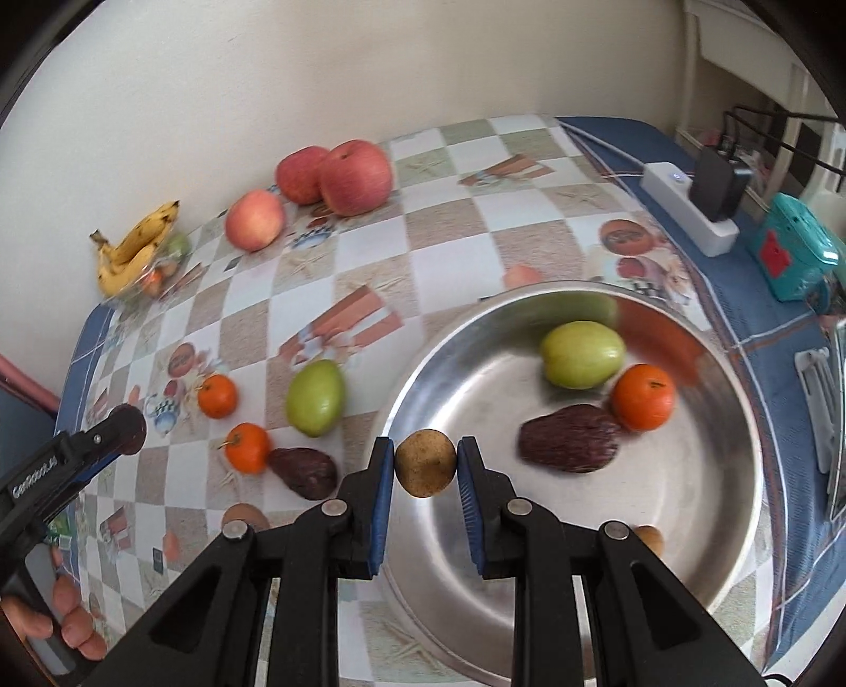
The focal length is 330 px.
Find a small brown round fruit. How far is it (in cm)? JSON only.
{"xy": [426, 471], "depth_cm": 11.0}
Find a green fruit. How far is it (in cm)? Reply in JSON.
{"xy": [582, 354], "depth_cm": 15.6}
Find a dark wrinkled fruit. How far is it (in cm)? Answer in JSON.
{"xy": [569, 437], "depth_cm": 14.3}
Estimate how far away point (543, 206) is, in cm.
23.5
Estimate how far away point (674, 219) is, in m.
0.218
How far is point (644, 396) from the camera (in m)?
0.139
